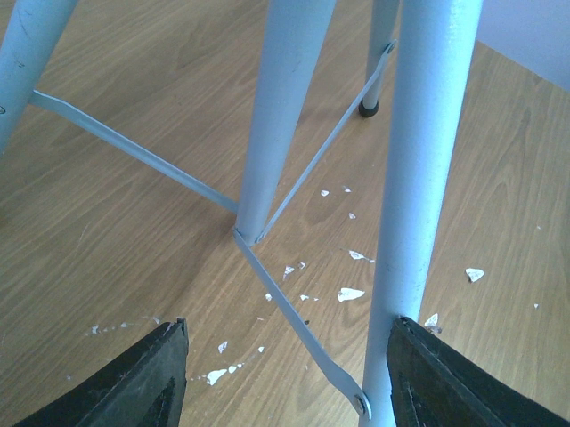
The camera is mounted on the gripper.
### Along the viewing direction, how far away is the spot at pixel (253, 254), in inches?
Approx. 10.2 in

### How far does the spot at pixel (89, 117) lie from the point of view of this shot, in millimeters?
Approx. 293 mm

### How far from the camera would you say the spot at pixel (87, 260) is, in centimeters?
Approx. 24.8 cm

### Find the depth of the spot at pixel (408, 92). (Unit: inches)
Approx. 3.3 in

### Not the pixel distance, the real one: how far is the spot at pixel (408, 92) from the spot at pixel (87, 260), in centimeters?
Approx. 24.5 cm

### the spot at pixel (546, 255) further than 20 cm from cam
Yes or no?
Yes

